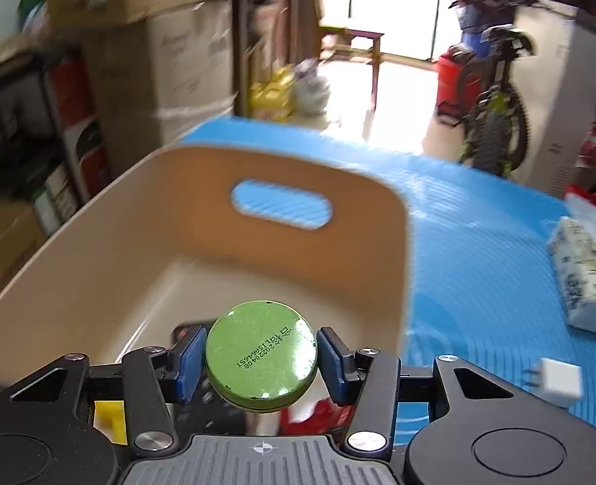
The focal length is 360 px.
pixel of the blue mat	(487, 262)
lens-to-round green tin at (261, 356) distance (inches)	4.8
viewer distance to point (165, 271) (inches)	12.4
